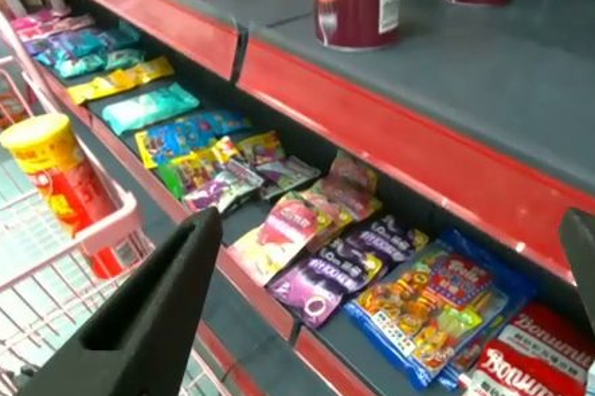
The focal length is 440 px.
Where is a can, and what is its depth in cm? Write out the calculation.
Position in the image: (353, 18)
Edges: (314, 23), (398, 23)
Apparent size = 398 - 314 = 84 px
Real size ≈ 5.8 cm
Distance = focal length × real size / apparent size = 440 × 5.8 / 84 = 30.4 cm
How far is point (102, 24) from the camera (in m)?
1.487
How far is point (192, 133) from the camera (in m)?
0.983
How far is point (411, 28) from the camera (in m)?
0.354
